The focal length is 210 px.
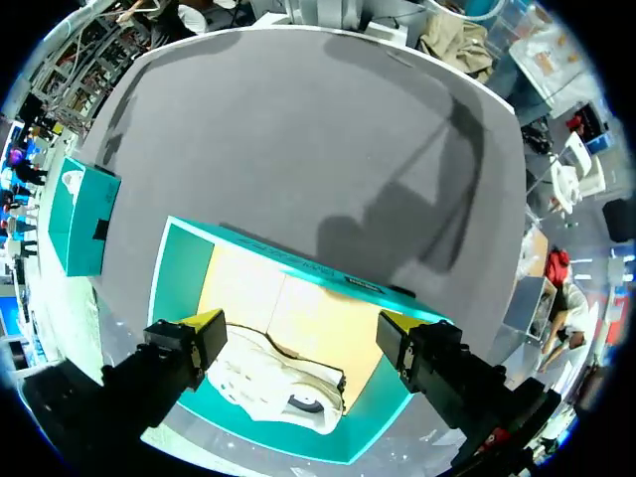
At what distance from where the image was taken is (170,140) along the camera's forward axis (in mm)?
389

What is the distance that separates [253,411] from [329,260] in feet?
0.900

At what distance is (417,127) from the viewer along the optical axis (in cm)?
34.7

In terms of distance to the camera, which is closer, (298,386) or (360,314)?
(298,386)

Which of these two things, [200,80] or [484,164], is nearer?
[484,164]

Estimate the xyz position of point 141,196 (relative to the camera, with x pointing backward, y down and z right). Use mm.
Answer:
(-385, -102, -417)

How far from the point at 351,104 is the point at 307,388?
506mm

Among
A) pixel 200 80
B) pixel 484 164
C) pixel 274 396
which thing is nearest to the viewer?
pixel 274 396

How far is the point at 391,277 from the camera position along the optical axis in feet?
1.097

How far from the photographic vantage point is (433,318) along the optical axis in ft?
0.624

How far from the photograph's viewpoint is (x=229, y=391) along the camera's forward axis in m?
0.234

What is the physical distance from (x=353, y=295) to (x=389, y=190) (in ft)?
0.724

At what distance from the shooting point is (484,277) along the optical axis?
0.317 m

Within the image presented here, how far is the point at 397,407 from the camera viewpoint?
0.637 feet

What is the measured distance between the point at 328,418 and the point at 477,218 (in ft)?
1.463

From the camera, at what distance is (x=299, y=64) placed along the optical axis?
0.378m

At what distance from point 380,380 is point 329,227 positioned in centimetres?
28.2

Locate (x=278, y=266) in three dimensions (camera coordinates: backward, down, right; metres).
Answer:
(-0.209, 0.029, -0.033)

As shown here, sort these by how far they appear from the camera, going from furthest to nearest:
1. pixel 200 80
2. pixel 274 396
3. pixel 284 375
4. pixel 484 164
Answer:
1. pixel 200 80
2. pixel 484 164
3. pixel 284 375
4. pixel 274 396

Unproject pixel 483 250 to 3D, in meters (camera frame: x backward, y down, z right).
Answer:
(-0.321, 0.026, 0.349)

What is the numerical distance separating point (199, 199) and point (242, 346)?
0.284 metres

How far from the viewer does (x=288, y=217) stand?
35.3 centimetres
